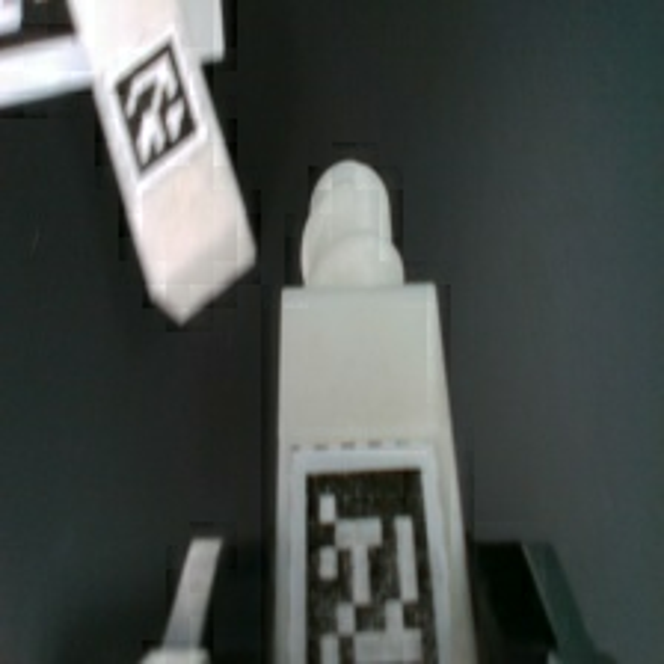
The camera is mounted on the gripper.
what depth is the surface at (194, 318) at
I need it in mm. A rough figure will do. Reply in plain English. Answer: The z-distance from the camera to the surface at (194, 318) is 175 mm.
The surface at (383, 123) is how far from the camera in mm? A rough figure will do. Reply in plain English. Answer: The surface at (383, 123) has a depth from the camera of 184 mm.
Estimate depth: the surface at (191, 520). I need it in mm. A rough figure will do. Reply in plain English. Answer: The surface at (191, 520) lies at roughly 170 mm from the camera.
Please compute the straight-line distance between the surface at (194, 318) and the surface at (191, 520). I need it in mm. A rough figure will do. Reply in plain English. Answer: The vector from the surface at (194, 318) to the surface at (191, 520) has a length of 41 mm.
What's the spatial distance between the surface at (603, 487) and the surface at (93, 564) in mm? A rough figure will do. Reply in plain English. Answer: In the real scene, the surface at (603, 487) and the surface at (93, 564) are separated by 190 mm, point to point.
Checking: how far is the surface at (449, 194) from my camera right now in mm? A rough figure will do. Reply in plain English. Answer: The distance from the camera to the surface at (449, 194) comes out to 184 mm.
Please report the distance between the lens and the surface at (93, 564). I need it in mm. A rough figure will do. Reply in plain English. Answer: The surface at (93, 564) has a depth from the camera of 167 mm.
